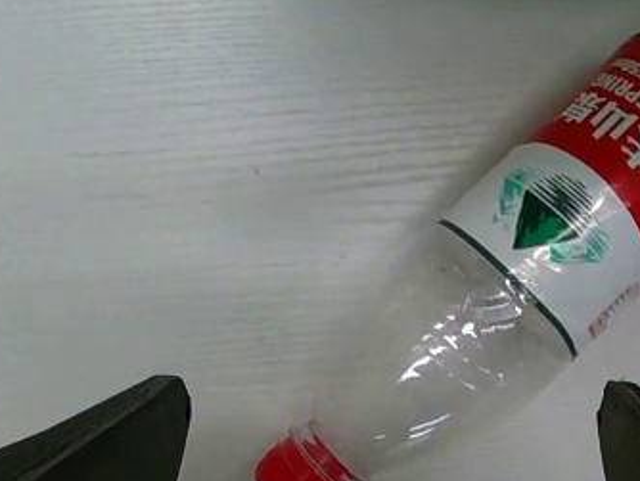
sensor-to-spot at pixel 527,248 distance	22.3 cm
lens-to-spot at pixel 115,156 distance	26.4 cm
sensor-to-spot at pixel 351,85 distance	26.7 cm
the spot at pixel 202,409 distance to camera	26.9 cm
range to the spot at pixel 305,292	26.9 cm
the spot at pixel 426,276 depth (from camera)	27.1 cm
